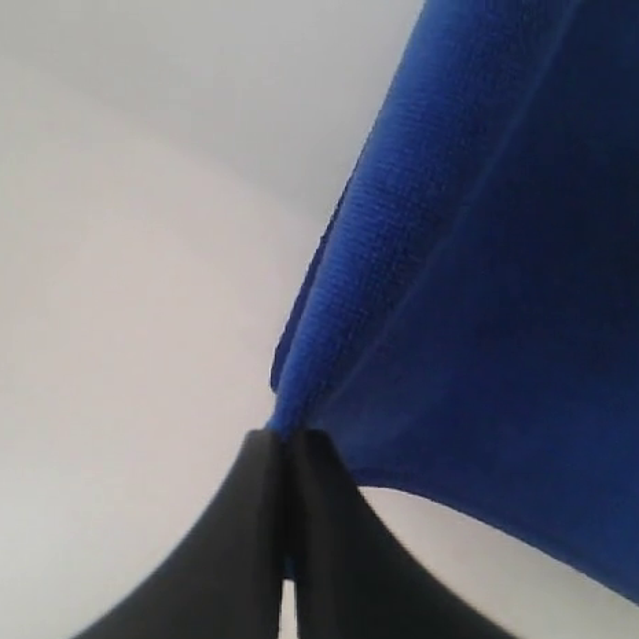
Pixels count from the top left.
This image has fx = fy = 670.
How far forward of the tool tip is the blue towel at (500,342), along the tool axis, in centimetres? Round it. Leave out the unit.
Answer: 9
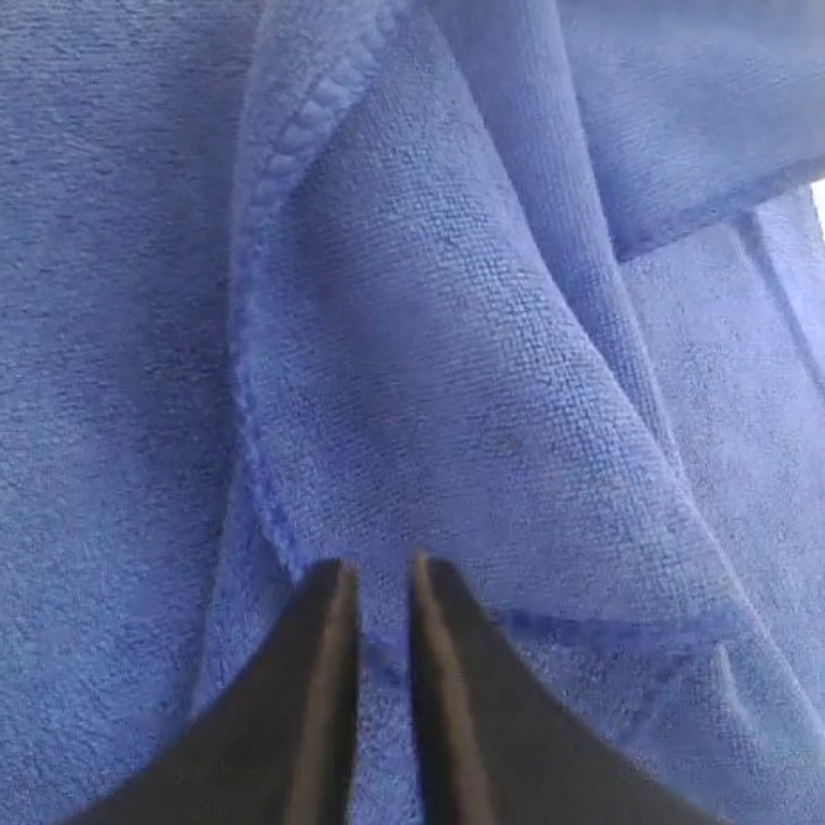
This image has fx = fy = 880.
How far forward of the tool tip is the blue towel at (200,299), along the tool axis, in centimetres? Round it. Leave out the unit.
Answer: 4
